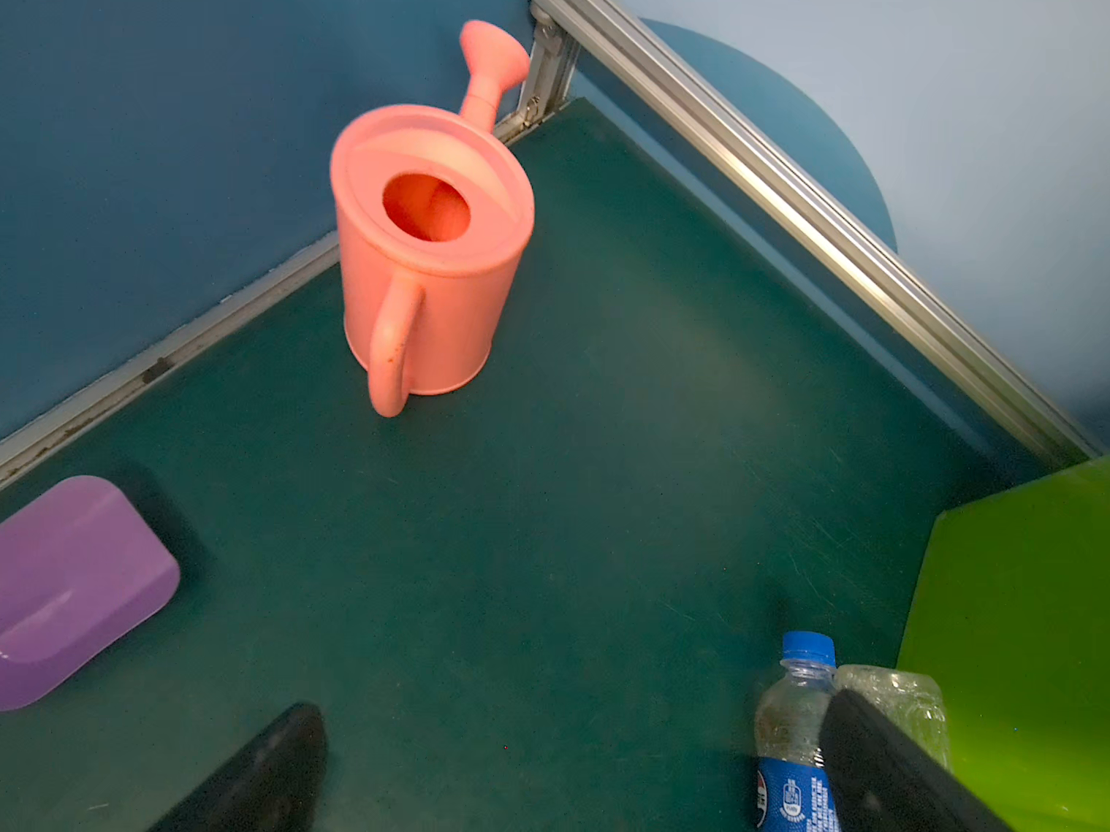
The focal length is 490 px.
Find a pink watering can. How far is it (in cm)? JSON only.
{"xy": [430, 259], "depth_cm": 21.6}
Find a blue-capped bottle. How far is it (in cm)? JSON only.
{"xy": [791, 721], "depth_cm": 28.5}
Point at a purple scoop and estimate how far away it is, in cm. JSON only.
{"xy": [43, 600], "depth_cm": 20.7}
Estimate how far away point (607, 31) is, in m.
0.39
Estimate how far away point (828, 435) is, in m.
0.42
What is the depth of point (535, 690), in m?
0.28
